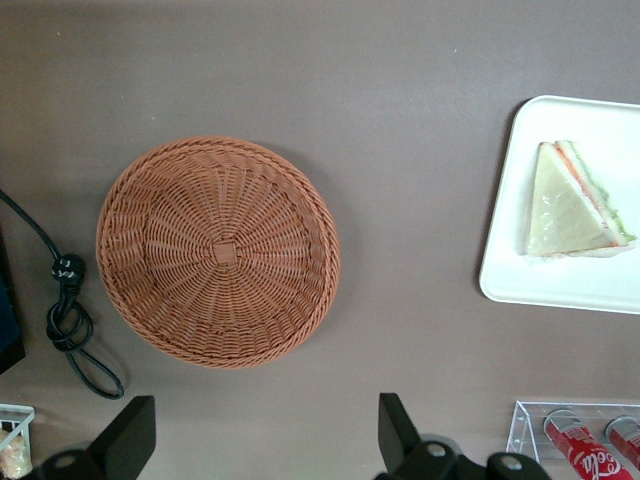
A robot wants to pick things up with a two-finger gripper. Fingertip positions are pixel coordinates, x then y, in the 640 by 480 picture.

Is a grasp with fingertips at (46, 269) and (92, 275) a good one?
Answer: Yes

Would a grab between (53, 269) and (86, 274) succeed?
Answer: Yes

